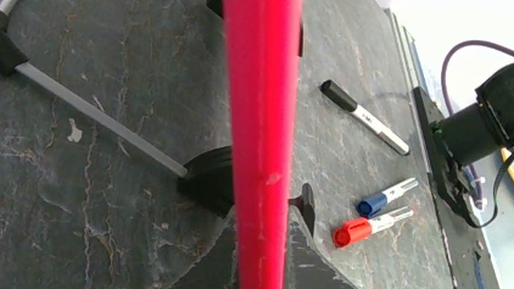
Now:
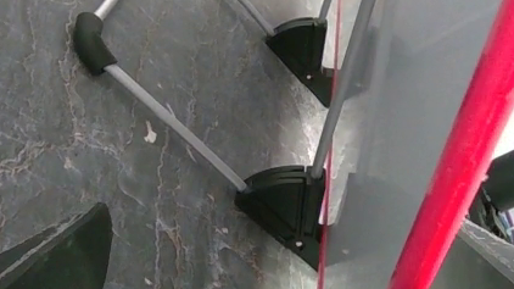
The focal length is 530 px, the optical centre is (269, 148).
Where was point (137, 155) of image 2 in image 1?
[59, 157]
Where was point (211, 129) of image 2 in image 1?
[146, 118]
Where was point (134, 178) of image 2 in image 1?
[57, 184]
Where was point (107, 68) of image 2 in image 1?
[18, 68]
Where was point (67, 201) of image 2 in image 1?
out of view
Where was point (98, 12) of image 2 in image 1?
[1, 5]
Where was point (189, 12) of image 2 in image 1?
out of view
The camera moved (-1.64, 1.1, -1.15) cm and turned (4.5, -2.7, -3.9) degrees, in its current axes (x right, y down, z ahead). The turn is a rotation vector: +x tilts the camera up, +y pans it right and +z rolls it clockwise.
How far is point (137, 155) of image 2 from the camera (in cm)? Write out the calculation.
Same point in image 1: (59, 157)
Lens distortion: small
Corrected for the turn = (59, 157) rotated by (-4.5, 2.7, 3.9) degrees = (85, 185)
Shift in x = 85 − 137 = -52 px
Pixels from centre = 85 − 269 = -184 px
Depth = (focal length × move right − pixels from centre × move ahead) ÷ shift = (530 × (-1.64) − (-184) × (-1.15)) ÷ (-52) = (-869.2 − 211.6) ÷ (-52) = -1080.8 ÷ (-52) = 20.8 cm
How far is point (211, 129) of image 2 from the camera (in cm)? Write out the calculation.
Same point in image 1: (146, 118)
Lens distortion: small
Corrected for the turn = (146, 118) rotated by (-4.5, 2.7, 3.9) degrees = (173, 152)
Shift in x = 173 − 211 = -38 px
Pixels from centre = 173 − 269 = -96 px
Depth = (focal length × move right − pixels from centre × move ahead) ÷ shift = (530 × (-1.64) − (-96) × (-1.15)) ÷ (-38) = (-869.2 − 110.4) ÷ (-38) = -979.6 ÷ (-38) = 25.8 cm
